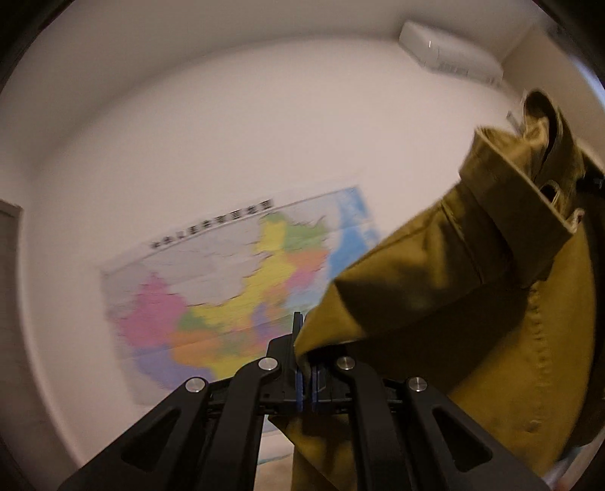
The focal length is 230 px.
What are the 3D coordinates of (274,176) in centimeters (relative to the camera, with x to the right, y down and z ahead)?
(-8.9, -24.7, 68.5)

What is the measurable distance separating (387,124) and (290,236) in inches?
22.75

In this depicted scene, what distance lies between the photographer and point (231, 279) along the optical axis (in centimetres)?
61.2

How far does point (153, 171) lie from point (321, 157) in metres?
0.616

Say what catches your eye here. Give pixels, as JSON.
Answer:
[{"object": "mustard-yellow garment", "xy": [473, 302]}, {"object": "air conditioner", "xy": [450, 49]}]

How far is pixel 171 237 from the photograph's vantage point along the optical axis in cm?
64.5

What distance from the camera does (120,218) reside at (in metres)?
0.657

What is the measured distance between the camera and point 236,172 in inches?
27.04

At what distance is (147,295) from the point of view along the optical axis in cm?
59.5

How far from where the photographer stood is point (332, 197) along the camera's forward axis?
67.3 centimetres

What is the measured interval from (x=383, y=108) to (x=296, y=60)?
48.8 cm

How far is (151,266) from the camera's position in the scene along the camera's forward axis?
62.0 centimetres

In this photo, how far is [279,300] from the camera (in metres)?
0.604

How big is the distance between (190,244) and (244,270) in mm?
195

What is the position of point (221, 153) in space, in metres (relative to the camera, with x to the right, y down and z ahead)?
(-0.280, -0.349, 0.699)
